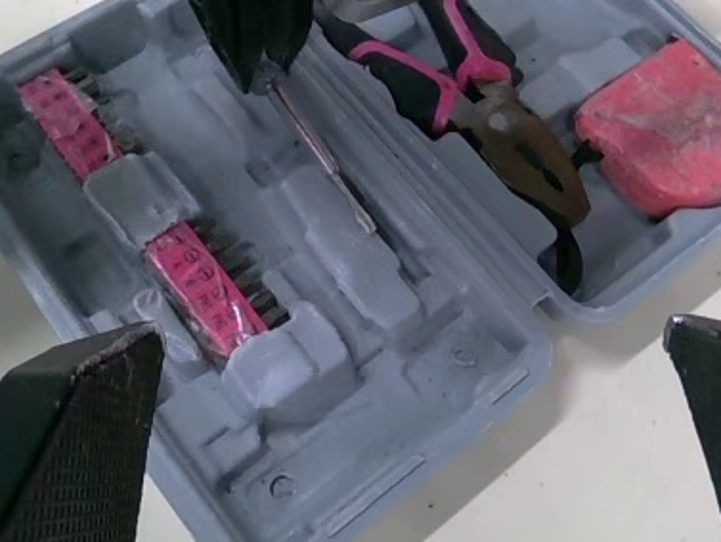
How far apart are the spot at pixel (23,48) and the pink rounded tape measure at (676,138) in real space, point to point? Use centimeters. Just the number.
23.0
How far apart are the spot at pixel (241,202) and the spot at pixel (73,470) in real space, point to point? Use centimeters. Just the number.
19.0
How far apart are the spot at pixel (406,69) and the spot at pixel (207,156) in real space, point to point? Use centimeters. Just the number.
7.7
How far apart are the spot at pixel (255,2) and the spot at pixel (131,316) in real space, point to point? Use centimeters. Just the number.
10.4
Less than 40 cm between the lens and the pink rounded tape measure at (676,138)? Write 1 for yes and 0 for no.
1
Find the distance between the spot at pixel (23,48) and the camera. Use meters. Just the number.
0.263
